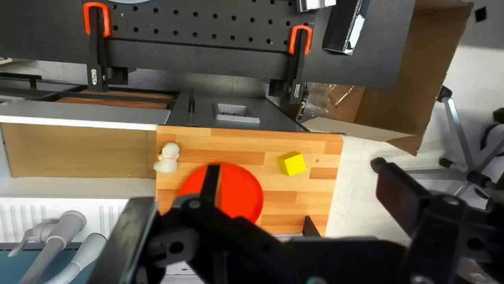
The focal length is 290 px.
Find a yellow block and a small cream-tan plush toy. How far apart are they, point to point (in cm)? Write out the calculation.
Yellow block: at (291, 161), depth ≈ 58.1 cm
Small cream-tan plush toy: at (165, 166), depth ≈ 53.4 cm
Offset in the image plane ≈ 23.9 cm
Depth offset = 58.1 − 53.4 = 4.7 cm
Straight-line distance = √(offset in the image plane² + depth offset²) = √(23.9² + 4.7²) = 24.4 cm
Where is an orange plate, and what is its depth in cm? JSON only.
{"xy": [238, 198], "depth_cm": 61.7}
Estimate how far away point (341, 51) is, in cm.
42.1
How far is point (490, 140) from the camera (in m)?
1.344
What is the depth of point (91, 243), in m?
0.581
